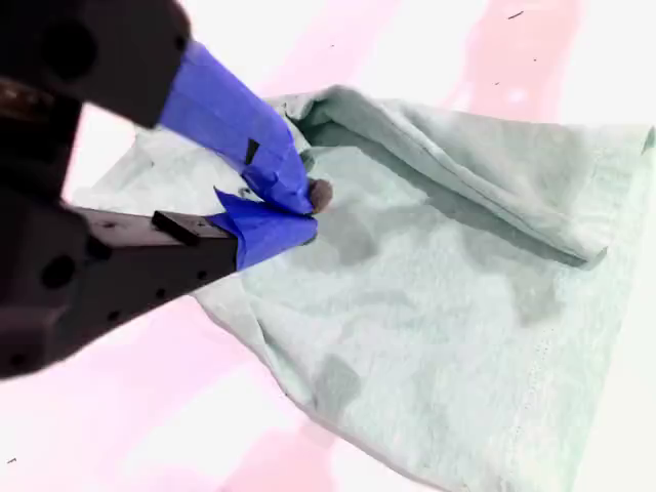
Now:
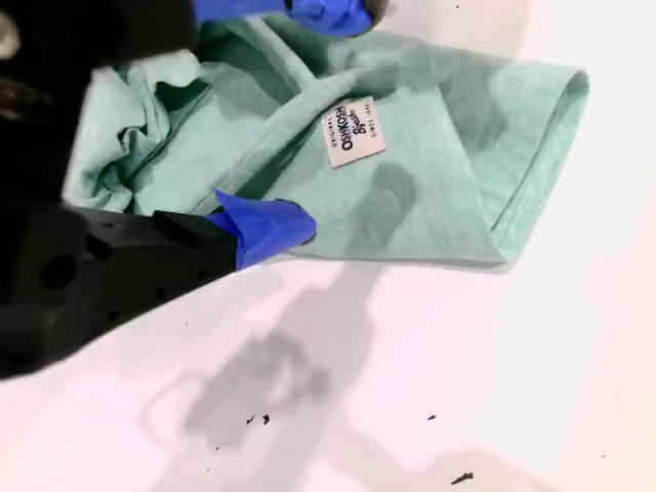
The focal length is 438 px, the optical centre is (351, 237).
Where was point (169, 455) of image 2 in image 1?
out of view
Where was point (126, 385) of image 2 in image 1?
[197, 466]
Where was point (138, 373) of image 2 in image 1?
[214, 450]
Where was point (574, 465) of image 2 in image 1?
out of view
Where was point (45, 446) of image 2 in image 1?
out of view
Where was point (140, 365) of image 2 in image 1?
[218, 440]
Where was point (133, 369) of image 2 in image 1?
[208, 445]
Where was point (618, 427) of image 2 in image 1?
out of view
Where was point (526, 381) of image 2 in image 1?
out of view
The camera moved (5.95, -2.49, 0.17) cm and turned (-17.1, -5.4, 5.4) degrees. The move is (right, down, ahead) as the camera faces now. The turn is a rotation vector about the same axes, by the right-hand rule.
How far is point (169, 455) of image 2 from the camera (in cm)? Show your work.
In image 1: out of view, so can't triangulate
Depth by eye ≈ 16.9 cm
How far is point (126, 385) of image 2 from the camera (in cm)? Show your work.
In image 1: (197, 466)
Lens distortion: too large to triangulate
Depth by eye ≈ 18.4 cm
